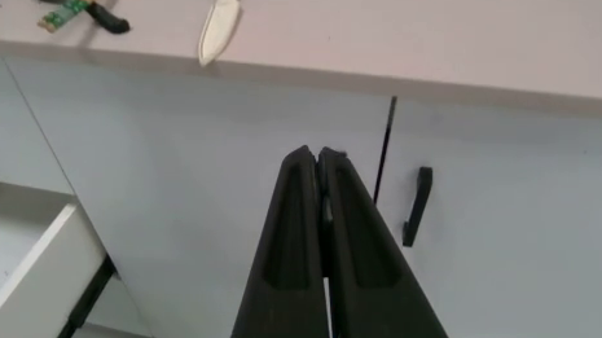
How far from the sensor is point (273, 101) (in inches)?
14.87

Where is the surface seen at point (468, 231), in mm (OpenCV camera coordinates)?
(172, 65, 442)

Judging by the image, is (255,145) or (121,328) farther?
(121,328)

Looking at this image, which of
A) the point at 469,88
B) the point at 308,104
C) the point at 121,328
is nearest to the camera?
the point at 469,88

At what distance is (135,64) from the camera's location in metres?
0.367

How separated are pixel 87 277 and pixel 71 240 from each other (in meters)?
0.080

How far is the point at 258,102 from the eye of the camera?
1.255ft

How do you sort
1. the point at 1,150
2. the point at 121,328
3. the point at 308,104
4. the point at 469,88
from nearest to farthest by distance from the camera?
1. the point at 469,88
2. the point at 308,104
3. the point at 1,150
4. the point at 121,328

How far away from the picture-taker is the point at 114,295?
75.7 centimetres

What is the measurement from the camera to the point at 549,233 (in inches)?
16.59

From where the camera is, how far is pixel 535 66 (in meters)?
0.337

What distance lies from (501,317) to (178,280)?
0.463m

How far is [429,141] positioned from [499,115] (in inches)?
2.32

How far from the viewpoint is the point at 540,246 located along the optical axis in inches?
17.23

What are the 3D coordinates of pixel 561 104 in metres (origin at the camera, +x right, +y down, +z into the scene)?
(0.193, -0.048, 0.318)

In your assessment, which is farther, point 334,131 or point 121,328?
point 121,328

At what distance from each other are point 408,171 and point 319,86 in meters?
0.128

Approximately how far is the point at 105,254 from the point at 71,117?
1.019ft

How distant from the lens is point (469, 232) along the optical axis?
44.3cm

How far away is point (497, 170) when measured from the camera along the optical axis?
1.246 ft

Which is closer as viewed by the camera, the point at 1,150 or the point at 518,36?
the point at 518,36

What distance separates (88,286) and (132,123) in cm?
34.7

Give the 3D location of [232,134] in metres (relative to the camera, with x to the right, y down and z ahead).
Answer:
(-0.068, -0.034, 0.416)
